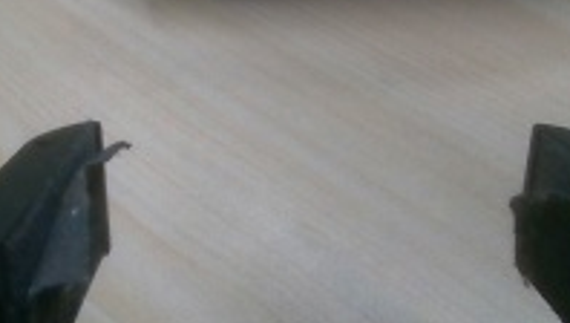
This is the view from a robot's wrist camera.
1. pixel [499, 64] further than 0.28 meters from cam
nope
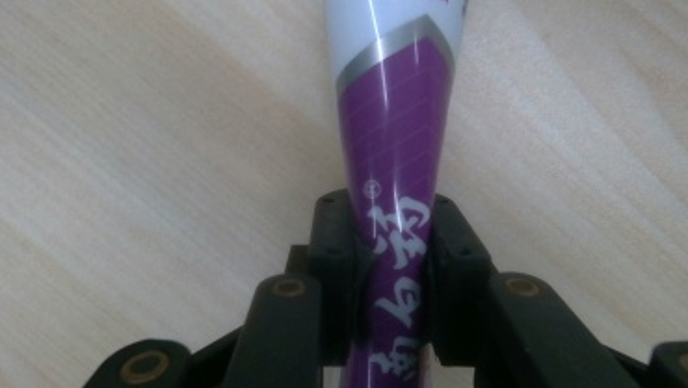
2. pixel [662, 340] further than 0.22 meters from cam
nope
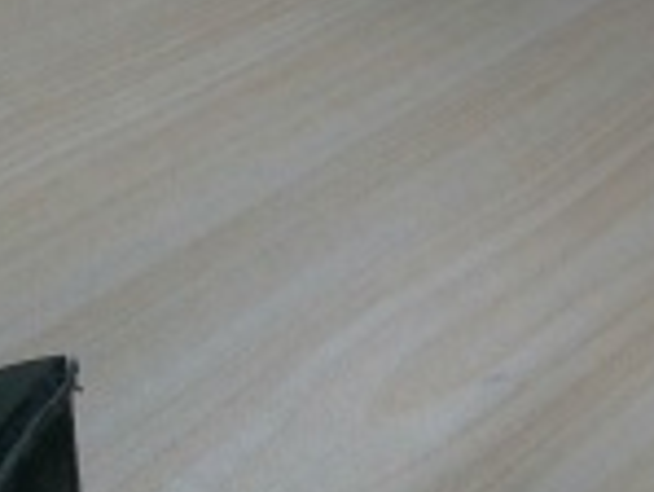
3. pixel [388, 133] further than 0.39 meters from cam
nope
